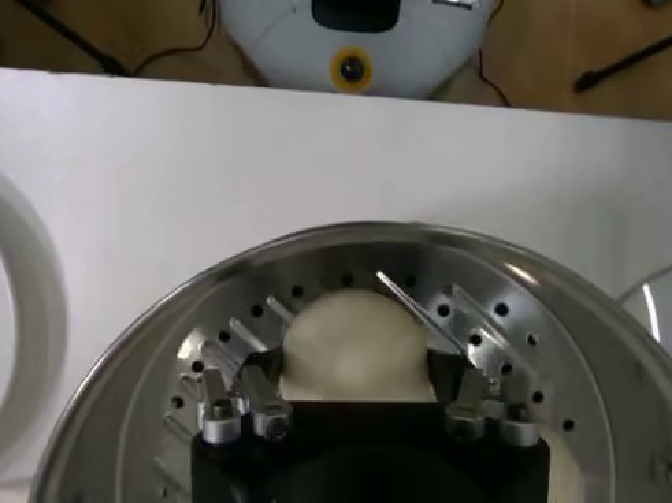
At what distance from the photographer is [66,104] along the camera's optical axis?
0.380 meters

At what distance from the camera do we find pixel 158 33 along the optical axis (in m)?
1.101

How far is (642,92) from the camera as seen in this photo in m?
1.103

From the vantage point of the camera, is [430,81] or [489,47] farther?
[489,47]

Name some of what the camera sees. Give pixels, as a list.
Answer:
- round cream-white dough bun [353, 349]

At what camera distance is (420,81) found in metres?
0.916

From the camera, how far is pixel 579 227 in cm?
39.7

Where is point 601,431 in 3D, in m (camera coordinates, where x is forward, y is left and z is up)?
(0.248, -0.148, -0.100)

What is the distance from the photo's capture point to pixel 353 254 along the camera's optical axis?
0.242 meters

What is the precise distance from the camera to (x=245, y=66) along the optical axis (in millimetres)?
1107

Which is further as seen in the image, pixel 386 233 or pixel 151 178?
pixel 151 178

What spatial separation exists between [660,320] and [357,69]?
697 millimetres

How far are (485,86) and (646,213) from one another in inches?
31.19

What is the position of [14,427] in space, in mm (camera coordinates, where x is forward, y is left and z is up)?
(392, 286, -156)

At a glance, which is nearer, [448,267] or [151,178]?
[448,267]

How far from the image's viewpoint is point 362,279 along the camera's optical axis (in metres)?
0.247

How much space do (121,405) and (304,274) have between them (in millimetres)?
111

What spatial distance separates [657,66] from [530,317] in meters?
1.199
